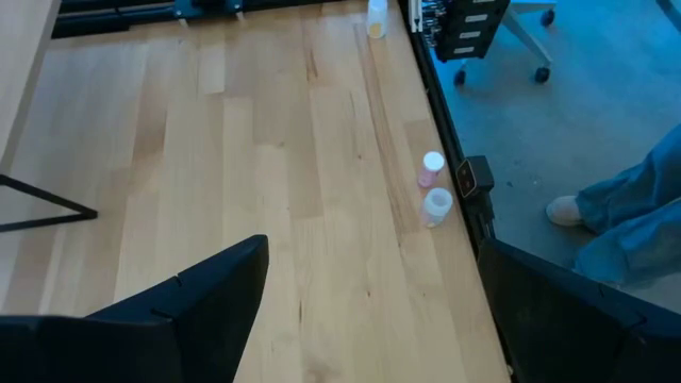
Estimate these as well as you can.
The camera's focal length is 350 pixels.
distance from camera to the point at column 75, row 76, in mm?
around 600 mm

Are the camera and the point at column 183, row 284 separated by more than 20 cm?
no

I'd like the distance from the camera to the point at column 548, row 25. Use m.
around 1.764 m

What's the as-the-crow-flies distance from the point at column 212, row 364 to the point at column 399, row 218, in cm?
around 41.8 cm

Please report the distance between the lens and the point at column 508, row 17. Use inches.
around 63.4 in

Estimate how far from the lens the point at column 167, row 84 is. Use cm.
around 58.7 cm

